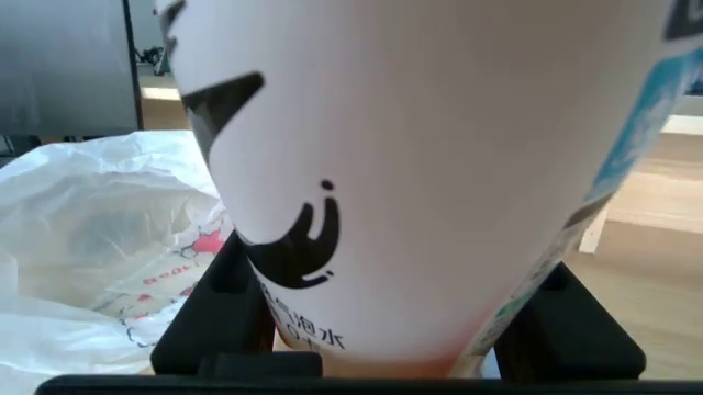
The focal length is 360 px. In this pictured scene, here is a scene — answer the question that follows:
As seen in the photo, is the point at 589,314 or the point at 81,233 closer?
the point at 589,314

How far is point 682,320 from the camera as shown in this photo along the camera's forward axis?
34.0 centimetres

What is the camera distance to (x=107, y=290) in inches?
15.37

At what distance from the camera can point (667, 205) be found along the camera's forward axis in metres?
0.445

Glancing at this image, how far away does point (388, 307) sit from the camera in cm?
6.2

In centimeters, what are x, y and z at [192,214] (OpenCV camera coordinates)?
(-21.4, 2.1, 48.4)

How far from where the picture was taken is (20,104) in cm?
61.5

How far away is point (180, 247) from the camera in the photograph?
18.25 inches

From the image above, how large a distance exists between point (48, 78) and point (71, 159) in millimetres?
348

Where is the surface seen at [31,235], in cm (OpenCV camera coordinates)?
(-33.8, 3.8, 37.4)

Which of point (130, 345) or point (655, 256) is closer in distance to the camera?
point (130, 345)

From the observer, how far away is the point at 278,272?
0.065 metres

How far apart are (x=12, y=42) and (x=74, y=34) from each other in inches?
4.60

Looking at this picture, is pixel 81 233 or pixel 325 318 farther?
pixel 81 233

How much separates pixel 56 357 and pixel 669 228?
26.59 inches

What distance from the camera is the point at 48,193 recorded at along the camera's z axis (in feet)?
1.233

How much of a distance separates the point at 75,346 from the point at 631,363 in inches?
14.75

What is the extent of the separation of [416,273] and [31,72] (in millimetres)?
808

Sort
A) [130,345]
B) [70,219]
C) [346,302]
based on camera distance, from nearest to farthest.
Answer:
1. [346,302]
2. [130,345]
3. [70,219]

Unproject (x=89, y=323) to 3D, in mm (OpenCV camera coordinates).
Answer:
(-236, 112, 320)

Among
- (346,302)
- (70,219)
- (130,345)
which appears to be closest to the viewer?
(346,302)

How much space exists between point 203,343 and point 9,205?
0.413 meters

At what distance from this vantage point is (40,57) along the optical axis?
59.4cm
